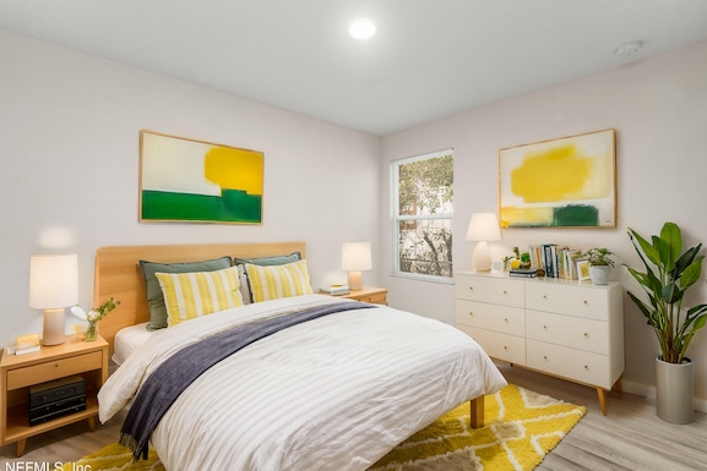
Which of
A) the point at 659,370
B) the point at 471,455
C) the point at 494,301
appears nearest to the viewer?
the point at 471,455

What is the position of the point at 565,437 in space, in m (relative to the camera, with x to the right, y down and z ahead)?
(1.24, 1.18, 2.19)

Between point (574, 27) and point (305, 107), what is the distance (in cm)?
226

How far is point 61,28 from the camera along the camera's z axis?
7.22 ft

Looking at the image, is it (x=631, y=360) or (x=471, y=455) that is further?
(x=631, y=360)

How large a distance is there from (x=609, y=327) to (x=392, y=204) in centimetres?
265

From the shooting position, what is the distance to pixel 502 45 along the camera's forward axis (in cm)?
243

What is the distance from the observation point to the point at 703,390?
244 centimetres

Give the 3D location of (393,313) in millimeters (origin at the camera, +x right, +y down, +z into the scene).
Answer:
(272, 530, 2516)

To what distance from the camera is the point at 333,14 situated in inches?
81.4

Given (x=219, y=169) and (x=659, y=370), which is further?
(x=219, y=169)

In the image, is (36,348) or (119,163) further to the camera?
(119,163)

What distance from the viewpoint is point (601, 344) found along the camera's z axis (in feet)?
8.19

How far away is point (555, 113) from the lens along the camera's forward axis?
312 centimetres

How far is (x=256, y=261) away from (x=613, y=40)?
3.05 metres

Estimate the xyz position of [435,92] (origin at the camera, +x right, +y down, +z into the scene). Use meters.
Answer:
(0.72, -1.26, 3.24)

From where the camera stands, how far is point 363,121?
160 inches

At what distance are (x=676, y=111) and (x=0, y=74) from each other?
4358 mm

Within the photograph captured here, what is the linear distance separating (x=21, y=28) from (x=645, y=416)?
4.60m

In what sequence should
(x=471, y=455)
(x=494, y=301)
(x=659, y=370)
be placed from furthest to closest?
1. (x=494, y=301)
2. (x=659, y=370)
3. (x=471, y=455)

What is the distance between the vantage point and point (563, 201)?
3.07 meters

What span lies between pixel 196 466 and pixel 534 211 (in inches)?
121

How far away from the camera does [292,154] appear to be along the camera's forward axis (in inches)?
147
